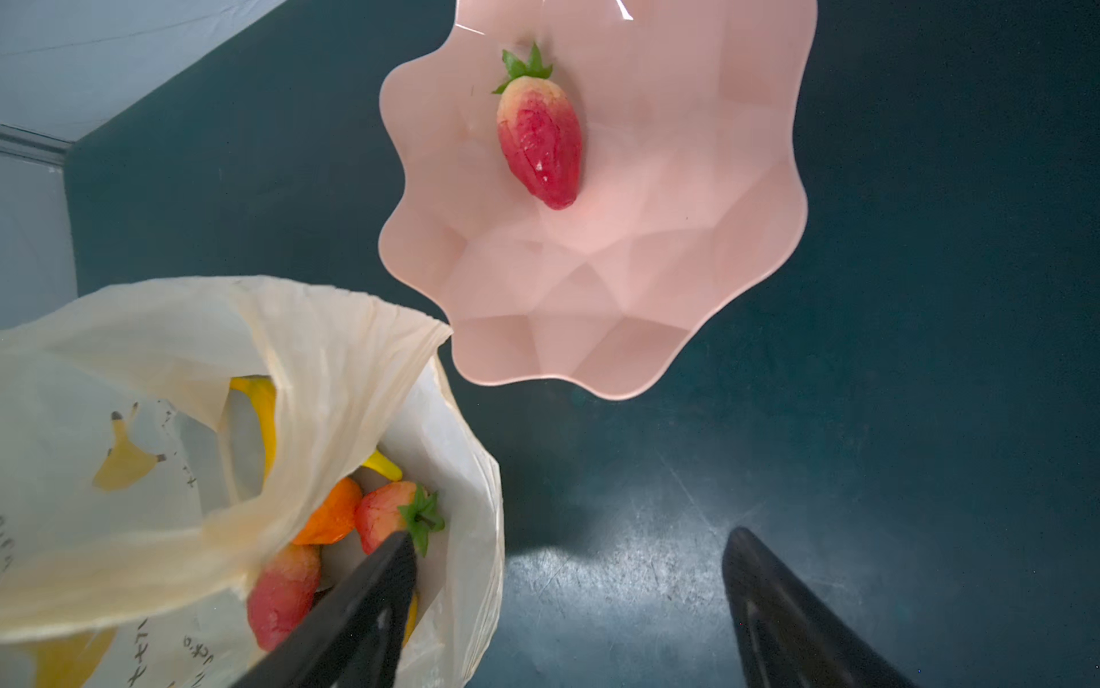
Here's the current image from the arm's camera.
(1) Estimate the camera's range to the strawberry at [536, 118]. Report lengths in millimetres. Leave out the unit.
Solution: 225
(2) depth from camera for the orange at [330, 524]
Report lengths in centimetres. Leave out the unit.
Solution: 32.1
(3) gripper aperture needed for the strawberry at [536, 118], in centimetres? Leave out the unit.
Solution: 5.0
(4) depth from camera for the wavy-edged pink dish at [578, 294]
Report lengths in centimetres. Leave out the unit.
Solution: 25.5
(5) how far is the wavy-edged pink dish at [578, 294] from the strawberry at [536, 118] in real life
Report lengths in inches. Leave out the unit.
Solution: 4.0
